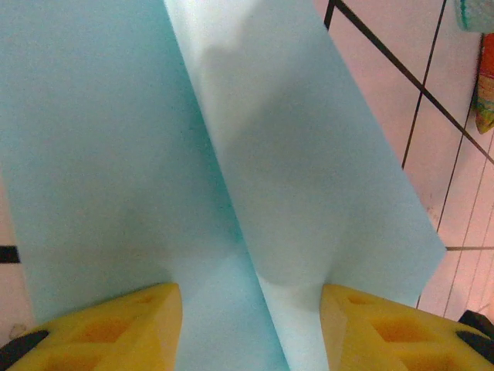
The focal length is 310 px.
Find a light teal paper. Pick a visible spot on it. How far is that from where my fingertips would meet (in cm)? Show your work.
Where the fingertips would meet: at (250, 298), depth ≈ 9.4 cm
Light teal paper: at (119, 199), depth ≈ 7.8 cm
Forward = object depth - fingertip depth = 7.8 - 9.4 = -1.6 cm
Right of the fingertips ≈ -3.4 cm
Down from the fingertips ≈ -3.1 cm
Total distance = √(forward² + right² + down²) = √((-1.6)² + (-3.4)² + (-3.1)²) = 4.9 cm
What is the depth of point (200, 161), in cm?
9.1
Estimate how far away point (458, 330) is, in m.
0.063
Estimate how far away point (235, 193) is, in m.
0.099
